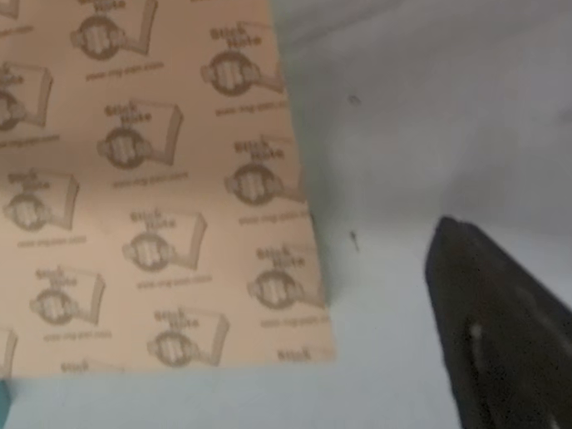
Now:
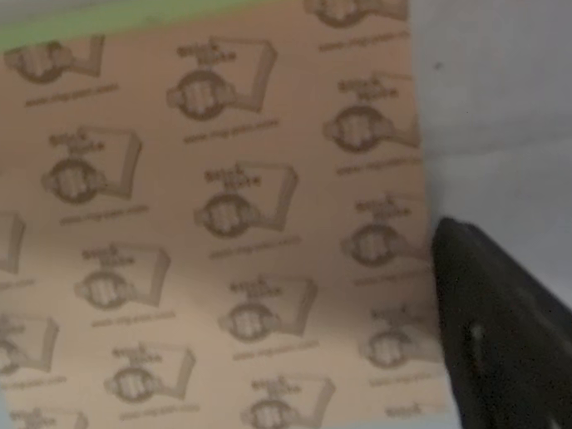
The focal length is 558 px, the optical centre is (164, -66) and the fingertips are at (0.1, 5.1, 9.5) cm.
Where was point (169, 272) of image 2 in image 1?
[79, 198]
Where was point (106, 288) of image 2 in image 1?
[28, 211]
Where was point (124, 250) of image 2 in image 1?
[41, 175]
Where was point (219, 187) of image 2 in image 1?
[117, 121]
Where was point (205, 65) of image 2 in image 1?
[101, 11]
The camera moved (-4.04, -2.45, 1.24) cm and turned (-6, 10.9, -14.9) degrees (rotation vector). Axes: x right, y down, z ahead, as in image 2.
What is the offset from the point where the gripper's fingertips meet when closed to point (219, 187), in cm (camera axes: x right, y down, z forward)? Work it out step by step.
Match in image 1: (117, 121)
Lens distortion: small
Without the rotation = (117, 121) rotated by (6, -10.9, 14.9) degrees = (-29, 33)
Disparity in x = -29 - 219 = -248 px
Pixels from centre = -29 - 164 = -193 px
Depth = (focal length × move right - pixels from centre × move ahead) / disparity = (558 × (-4.04) - (-193) × 1.24) / (-248) = (-2254.32 - (-239.32)) / (-248) = -2015 / (-248) = 8.1 cm
Right of the camera ≈ 0.8 cm
Down from the camera ≈ 3.4 cm
From the fingertips = (right, down, depth) - fingertips = (0.8, 3.4, 8.1) - (0.1, 5.1, 9.5) = (0.7, -1.7, -1.4) cm
Would closing now pinch that exact spot? no
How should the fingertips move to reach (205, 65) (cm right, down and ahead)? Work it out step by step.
Match in image 1: (101, 11)
Lens distortion: small
Without the rotation = (101, 11) rotated by (6, -10.9, 14.9) degrees = (-19, -79)
Disparity in x = -19 - 205 = -224 px
Pixels from centre = -19 - 164 = -183 px
Depth = (focal length × move right - pixels from centre × move ahead) / disparity = (558 × (-4.04) - (-183) × 1.24) / (-224) = (-2254.32 - (-226.92)) / (-224) = -2027.4 / (-224) = 9.1 cm
Right of the camera = (x - centre x) × depth / focal length = (205 - 164) × 9.1 / 558 = 0.7 cm
Down from the camera = (y - centre y) × depth / focal length = (65 - (-66)) × 9.1 / 558 = 2.1 cm
From the fingertips = (right, down, depth) - fingertips = (0.7, 2.1, 9.1) - (0.1, 5.1, 9.5) = (0.6, -3.0, -0.4) cm
Would closing now pinch that exact spot? no
